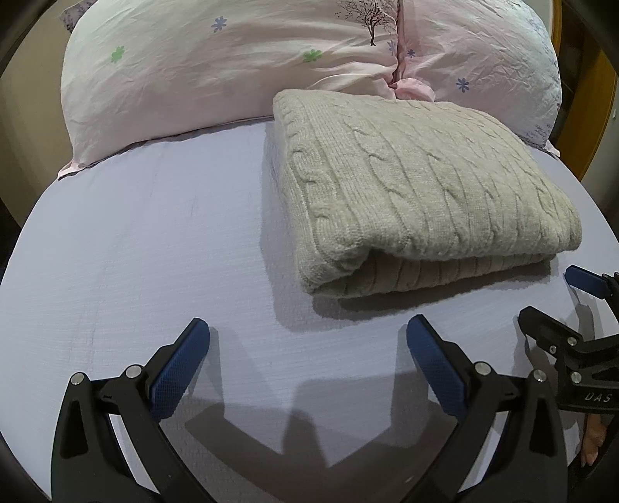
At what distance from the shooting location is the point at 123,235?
145 mm

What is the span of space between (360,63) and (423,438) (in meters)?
0.330

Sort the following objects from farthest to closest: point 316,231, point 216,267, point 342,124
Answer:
point 216,267 > point 342,124 > point 316,231

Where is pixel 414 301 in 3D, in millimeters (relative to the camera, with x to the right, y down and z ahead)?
(58, 26, 116)

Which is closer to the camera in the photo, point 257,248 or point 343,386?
point 343,386

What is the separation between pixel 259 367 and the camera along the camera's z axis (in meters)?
0.098

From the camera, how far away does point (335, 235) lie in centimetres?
7.6

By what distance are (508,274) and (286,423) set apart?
0.165 m

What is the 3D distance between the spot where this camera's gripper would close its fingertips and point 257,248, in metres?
0.047

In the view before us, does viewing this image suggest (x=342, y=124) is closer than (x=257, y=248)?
Yes

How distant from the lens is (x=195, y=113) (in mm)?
230

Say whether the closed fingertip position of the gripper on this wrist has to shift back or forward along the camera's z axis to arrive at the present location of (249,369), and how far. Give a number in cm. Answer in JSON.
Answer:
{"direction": "back", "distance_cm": 3.3}

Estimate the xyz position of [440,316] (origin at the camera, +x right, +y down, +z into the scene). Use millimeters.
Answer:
(72, 34, 110)

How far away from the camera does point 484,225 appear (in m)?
0.085

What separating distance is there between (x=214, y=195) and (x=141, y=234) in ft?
0.209

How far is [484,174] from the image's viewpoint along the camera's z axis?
0.298ft

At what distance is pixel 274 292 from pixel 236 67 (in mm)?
249

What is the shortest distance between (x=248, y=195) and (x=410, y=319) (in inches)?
5.15

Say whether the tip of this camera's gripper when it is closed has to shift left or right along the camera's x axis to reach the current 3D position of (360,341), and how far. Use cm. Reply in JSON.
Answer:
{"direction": "right", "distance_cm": 2.6}

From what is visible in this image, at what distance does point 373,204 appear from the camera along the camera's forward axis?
80mm

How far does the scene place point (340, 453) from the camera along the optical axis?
0.074 metres

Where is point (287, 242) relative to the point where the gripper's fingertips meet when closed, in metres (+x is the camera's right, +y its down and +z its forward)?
(-0.011, -0.041, 0.008)

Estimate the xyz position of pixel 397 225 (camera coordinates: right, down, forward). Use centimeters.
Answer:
(3.1, -0.9, 7.7)

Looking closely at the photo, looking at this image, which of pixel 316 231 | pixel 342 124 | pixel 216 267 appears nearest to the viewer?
pixel 316 231

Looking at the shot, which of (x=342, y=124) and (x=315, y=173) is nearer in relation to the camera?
(x=315, y=173)

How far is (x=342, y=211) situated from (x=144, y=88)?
30.4cm

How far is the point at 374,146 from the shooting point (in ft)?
0.318
